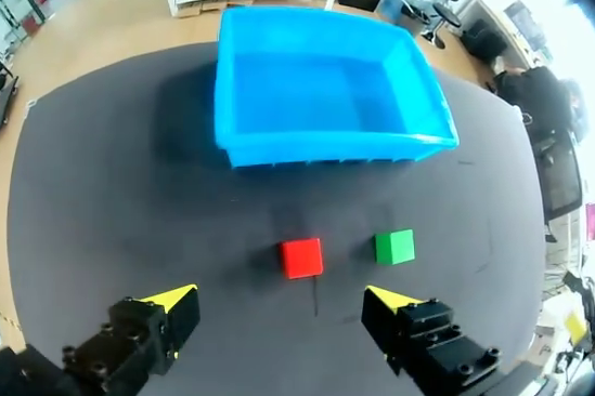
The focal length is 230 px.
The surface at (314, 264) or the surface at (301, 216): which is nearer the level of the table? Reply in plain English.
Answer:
It's the surface at (301, 216).
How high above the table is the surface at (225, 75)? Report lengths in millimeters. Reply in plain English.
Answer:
Its height is 73 millimeters.
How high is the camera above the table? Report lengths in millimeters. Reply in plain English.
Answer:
It's 211 millimeters up.
